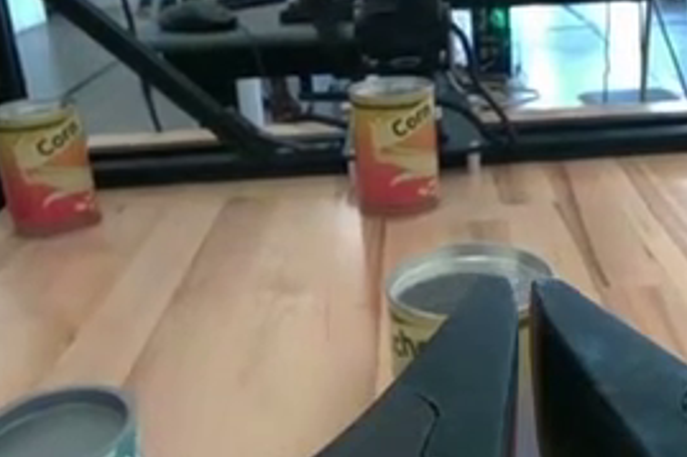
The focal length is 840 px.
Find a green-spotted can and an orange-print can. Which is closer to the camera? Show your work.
Green-spotted can: pixel (62, 437), depth ≈ 28.8 cm
Orange-print can: pixel (392, 100), depth ≈ 62.4 cm
Compare the depths: 28.8 < 62.4
Answer: green-spotted can
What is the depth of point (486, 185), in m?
0.715
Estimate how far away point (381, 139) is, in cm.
63.5
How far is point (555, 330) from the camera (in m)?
0.089
